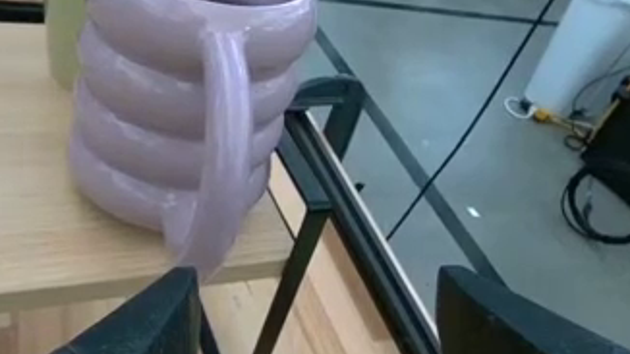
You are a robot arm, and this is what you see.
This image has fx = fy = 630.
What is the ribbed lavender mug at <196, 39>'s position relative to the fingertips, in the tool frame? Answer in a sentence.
The end effector reaches the ribbed lavender mug with its fingertips after moving 3.4 cm left, 2.7 cm up and 10.9 cm forward.
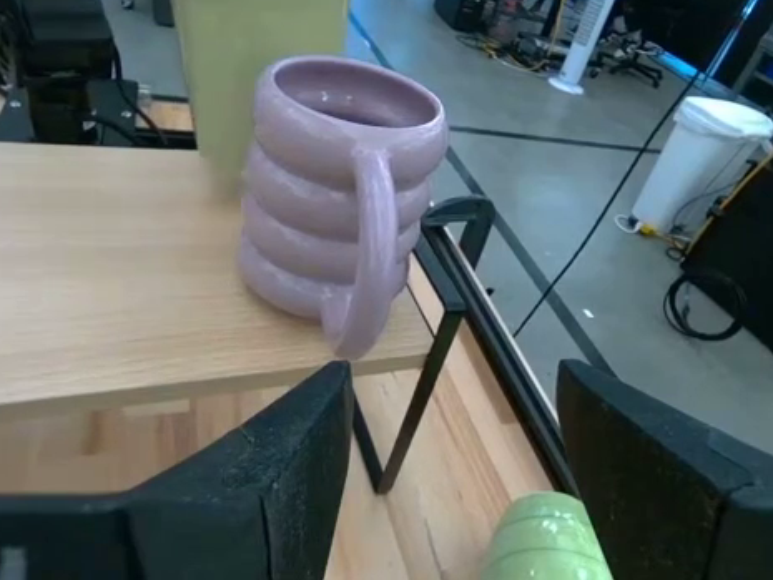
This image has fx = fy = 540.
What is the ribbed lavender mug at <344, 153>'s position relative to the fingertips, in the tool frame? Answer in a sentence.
The end effector reaches the ribbed lavender mug with its fingertips after moving 3.5 cm left, 3.1 cm up and 10.9 cm forward.
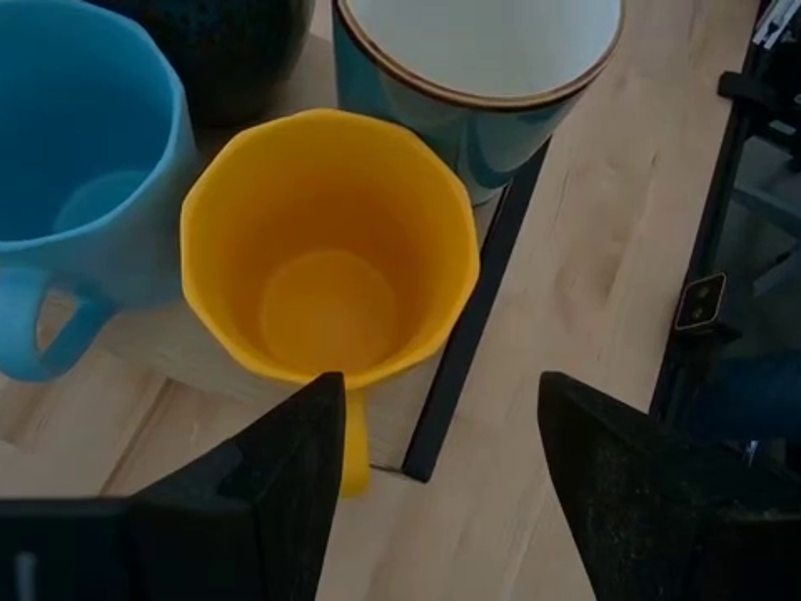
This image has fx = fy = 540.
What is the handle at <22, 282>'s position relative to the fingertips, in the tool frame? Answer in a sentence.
The end effector reaches the handle at <22, 282> with its fingertips after moving 11.9 cm left, 0.9 cm up and 5.0 cm forward.
